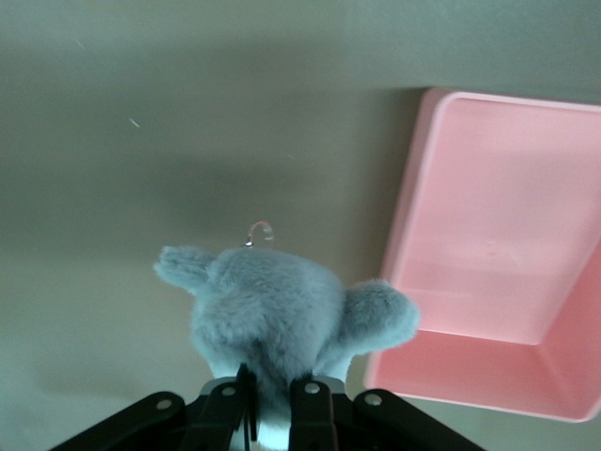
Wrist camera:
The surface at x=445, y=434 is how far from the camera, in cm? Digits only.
9.3
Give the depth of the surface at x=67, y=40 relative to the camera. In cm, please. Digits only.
35.2
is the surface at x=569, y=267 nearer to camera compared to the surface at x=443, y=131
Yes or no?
No
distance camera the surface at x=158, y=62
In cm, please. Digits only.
35.3
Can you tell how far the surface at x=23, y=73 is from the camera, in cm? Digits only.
37.3
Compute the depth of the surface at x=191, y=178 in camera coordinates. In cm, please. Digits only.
41.0
